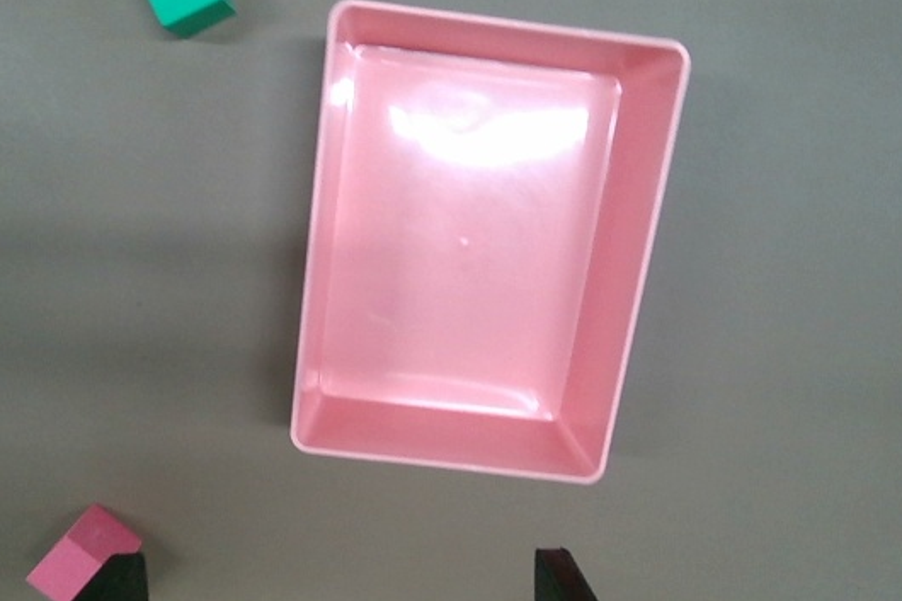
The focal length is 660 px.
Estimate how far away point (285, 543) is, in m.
0.630
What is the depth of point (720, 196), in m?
0.547
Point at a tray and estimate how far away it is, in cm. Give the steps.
Position in the image: (640, 242)
Endpoints: (456, 468), (512, 22)
Size in the image = √((512 - 456)² + (468 - 22)²) = 450 px
Actual size ≈ 32.4 cm
Depth = focal length × actual size / size in the image = 660 × 32.4 / 450 = 47.5 cm
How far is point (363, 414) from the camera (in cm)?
56.5
